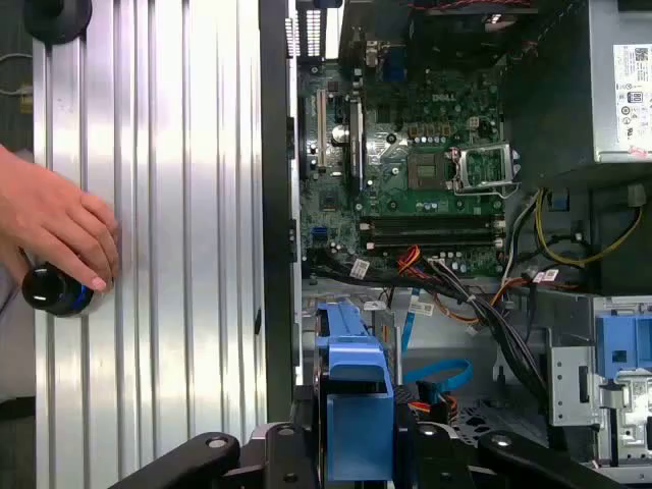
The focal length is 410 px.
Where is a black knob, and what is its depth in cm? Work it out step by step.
Position in the image: (49, 289)
Edge pixels: (44, 310), (66, 275)
Size in the image = √((66 − 44)² + (310 − 275)²) = 41 px
Real size ≈ 4.3 cm
Distance = focal length × real size ÷ size in the image = 410 × 4.3 ÷ 41 = 43.0 cm
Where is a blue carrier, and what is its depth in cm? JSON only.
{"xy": [356, 401], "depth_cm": 12.3}
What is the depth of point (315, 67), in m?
0.45
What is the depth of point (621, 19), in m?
0.32
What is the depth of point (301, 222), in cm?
44.8
